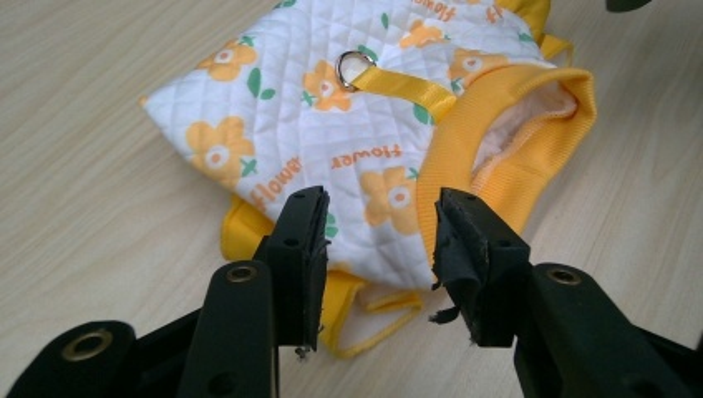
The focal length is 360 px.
The estimated depth of the surface at (292, 261) from the camera is 7.2 centimeters.
The distance from the surface at (37, 224) to the surface at (508, 48) is 24.3 centimeters.
Between the surface at (73, 42) and the surface at (80, 289), the one that lies farther from the camera is the surface at (73, 42).
The scene depth at the surface at (508, 48) is 18.4 centimeters.
The real-world distance between the surface at (80, 289) and the surface at (589, 92) is approximately 23.9 centimeters.
In camera coordinates, the surface at (37, 224) has a depth of 16.5 centimeters.
